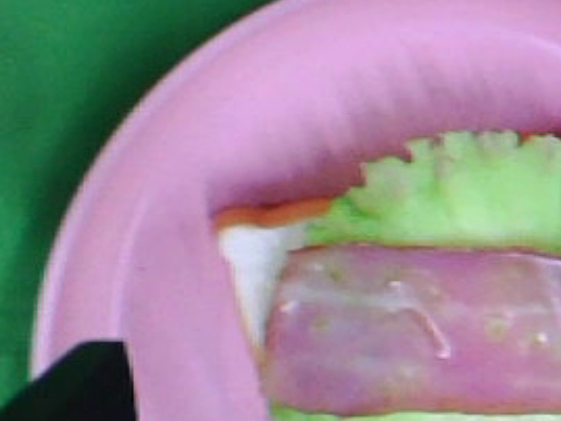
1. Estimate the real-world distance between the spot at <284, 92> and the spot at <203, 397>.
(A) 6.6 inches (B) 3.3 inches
(B) 3.3 inches
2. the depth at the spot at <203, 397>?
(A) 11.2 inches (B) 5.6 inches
(A) 11.2 inches
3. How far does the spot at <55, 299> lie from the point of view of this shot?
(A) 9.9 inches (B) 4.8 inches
(A) 9.9 inches
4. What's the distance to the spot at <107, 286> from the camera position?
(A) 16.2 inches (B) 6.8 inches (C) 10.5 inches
(C) 10.5 inches
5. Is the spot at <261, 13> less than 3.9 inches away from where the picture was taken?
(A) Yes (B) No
(B) No
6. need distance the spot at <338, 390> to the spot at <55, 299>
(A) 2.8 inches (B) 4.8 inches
(A) 2.8 inches
